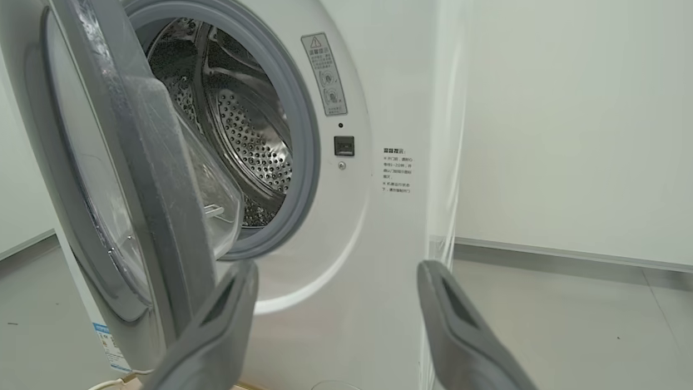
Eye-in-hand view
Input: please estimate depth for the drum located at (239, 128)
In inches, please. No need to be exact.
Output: Roughly 32 in
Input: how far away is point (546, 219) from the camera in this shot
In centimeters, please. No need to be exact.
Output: Roughly 102 cm
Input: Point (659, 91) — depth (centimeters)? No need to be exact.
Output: Roughly 86 cm
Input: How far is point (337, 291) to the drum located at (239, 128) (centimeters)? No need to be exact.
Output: Roughly 45 cm
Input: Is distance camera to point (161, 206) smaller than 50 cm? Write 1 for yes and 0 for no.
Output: 1
